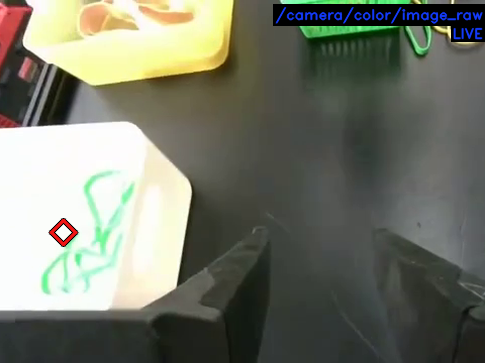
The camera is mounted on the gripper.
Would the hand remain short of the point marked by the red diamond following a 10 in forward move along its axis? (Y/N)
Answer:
N
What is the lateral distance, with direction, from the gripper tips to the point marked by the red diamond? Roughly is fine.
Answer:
left 9 in
